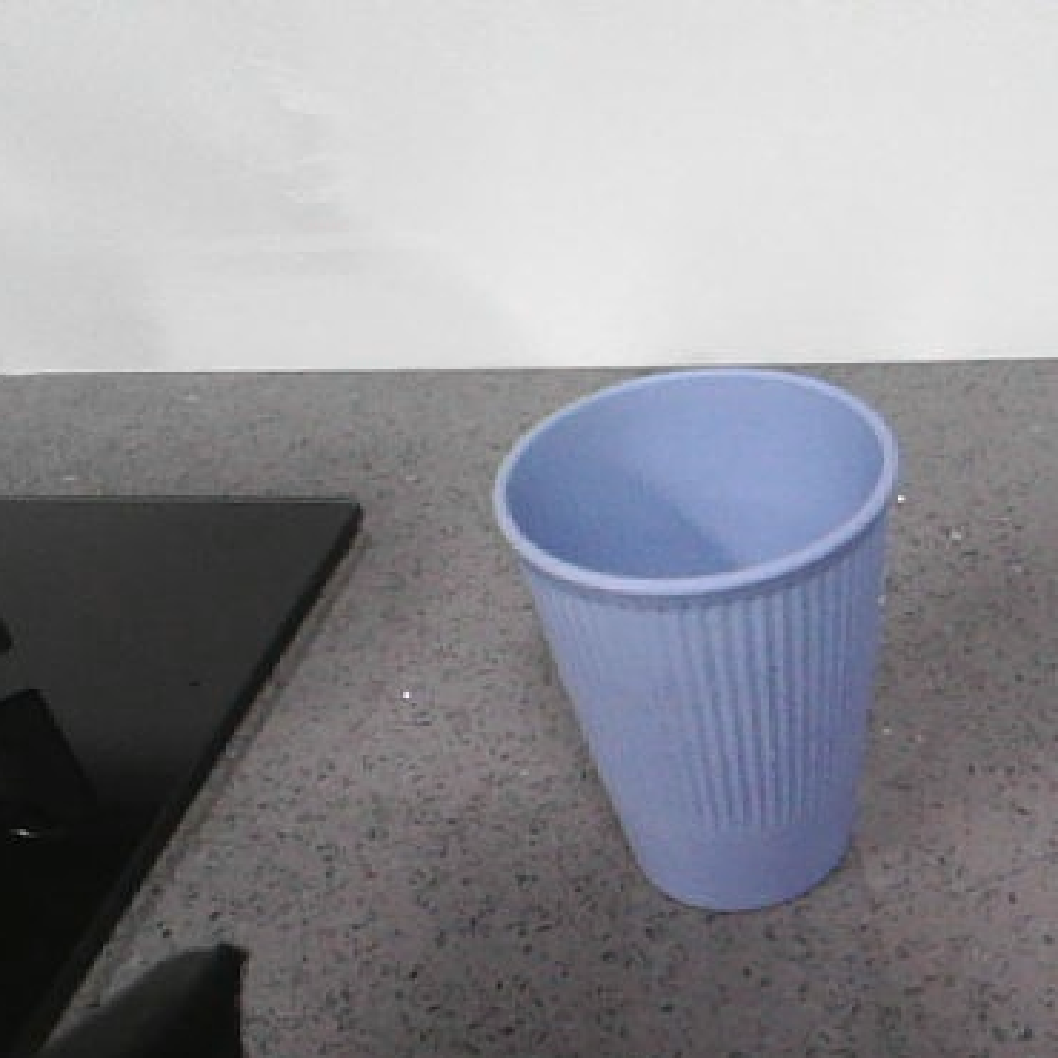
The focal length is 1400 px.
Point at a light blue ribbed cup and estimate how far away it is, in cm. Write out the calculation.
Location: (693, 516)
Edges: (650, 878), (709, 370)
Span in the image = √((709 − 650)² + (878 − 370)²) = 511 px
True span ≈ 11.9 cm
Distance = focal length × true span / span in the image = 1400 × 11.9 / 511 = 32.6 cm
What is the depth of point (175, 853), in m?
0.369
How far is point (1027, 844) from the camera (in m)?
0.342
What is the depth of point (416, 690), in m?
0.411
